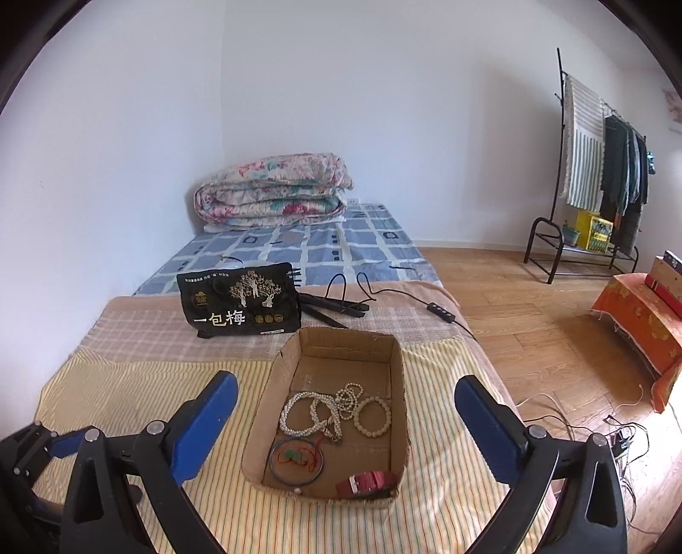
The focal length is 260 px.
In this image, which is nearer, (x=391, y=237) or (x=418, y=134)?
(x=391, y=237)

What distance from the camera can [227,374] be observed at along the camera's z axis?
102mm

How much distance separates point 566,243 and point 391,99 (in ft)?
4.818

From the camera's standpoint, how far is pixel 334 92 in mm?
1193

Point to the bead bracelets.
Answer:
(316,414)

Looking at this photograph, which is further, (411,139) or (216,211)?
(411,139)

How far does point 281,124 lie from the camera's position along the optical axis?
1.283 meters

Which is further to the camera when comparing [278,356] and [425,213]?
[425,213]

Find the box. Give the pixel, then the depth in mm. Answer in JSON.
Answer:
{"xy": [256, 426], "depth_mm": 271}

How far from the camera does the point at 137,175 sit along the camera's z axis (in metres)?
0.641

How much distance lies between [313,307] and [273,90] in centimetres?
141.6

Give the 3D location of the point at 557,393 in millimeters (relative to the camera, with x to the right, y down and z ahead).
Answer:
(772, 349, 664)

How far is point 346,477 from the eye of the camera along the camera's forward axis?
0.261m

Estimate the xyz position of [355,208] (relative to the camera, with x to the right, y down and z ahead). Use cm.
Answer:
(6.9, -51.2, 145.0)

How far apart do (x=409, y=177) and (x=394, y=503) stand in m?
1.660

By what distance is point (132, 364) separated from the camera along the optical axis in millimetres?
390

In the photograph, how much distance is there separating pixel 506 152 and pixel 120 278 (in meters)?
2.222

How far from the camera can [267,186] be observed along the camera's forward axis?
1.056m

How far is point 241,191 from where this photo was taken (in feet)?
3.461
